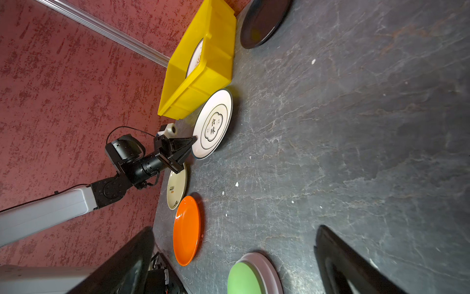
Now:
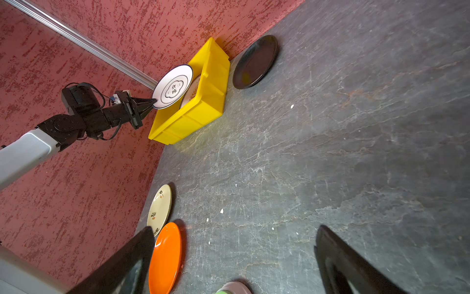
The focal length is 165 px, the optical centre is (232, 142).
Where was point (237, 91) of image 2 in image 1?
[246, 52]
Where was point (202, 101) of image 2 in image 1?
[207, 67]
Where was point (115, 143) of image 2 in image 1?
[126, 122]
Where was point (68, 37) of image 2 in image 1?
[60, 10]
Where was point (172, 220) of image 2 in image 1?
[189, 194]
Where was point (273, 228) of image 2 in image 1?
[293, 201]
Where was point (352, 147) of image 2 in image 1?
[395, 105]
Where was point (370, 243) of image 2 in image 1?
[415, 219]
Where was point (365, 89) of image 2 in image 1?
[418, 24]
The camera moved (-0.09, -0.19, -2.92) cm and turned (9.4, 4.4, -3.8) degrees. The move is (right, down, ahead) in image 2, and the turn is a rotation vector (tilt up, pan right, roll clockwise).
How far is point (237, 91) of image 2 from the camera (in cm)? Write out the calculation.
Same point in image 1: (246, 52)
Lens distortion: small, but non-square pixels can throw off triangulation
Estimated depth ≈ 48.2 cm
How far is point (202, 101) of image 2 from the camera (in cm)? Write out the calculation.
Same point in image 1: (207, 67)
Lens distortion: small
Corrected for the turn = (207, 67) rotated by (-9.4, -4.4, 3.8) degrees = (200, 95)
Parallax in y = 95 − 101 = -6 px, too small to triangulate
Estimated depth ≈ 43.9 cm
